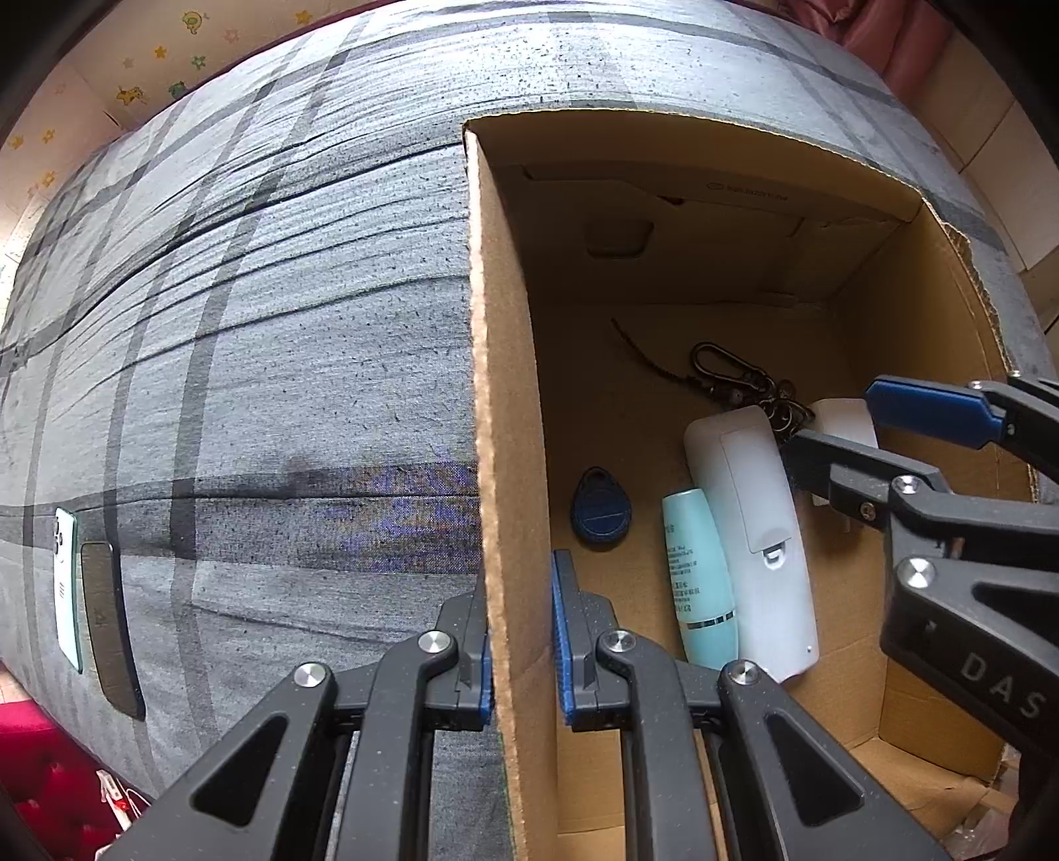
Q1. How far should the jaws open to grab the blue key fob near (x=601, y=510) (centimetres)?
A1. 2.8 centimetres

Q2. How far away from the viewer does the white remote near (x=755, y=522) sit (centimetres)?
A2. 15.4 centimetres

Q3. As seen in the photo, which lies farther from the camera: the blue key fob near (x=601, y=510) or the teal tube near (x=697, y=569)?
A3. the blue key fob

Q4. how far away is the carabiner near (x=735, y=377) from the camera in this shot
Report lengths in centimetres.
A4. 18.8 centimetres

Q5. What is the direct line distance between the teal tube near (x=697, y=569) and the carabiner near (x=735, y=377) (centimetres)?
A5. 10.1 centimetres

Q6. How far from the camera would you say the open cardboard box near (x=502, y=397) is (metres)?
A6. 0.087 metres

